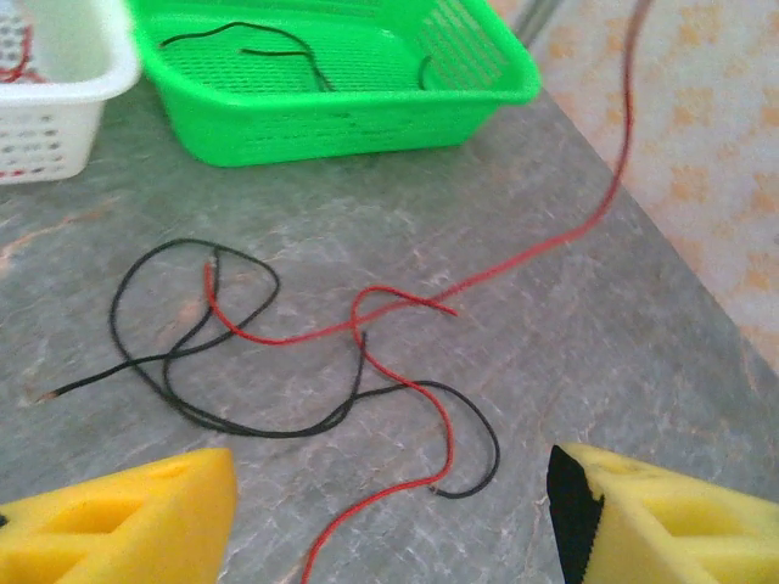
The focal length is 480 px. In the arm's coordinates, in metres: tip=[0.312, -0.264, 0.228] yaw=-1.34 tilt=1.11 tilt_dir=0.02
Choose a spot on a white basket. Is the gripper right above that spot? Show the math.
White basket: pixel (85, 57)
Where the gripper would land: (240, 569)
Gap right in the picture ≈ -0.158 m
Gap up in the picture ≈ 0.280 m
Picture right, in the arm's axes = (cos(yaw), sin(yaw)) = (cos(-1.34), sin(-1.34)) = (0.229, -0.973)
Picture up, in the arm's axes = (-sin(yaw), cos(yaw)) = (0.973, 0.229)
Move = gap right · picture right + gap up · picture up = -0.158 · (0.229, -0.973) + 0.280 · (0.973, 0.229) = (0.236, 0.218) m
Goal = tip + move = (0.312, -0.264) + (0.236, 0.218) = (0.548, -0.046) m
Length of the move = √(0.236² + 0.218²) = 0.321 m
Lined up (within 0.02 m)? 0.321 ≥ 0.02, so no
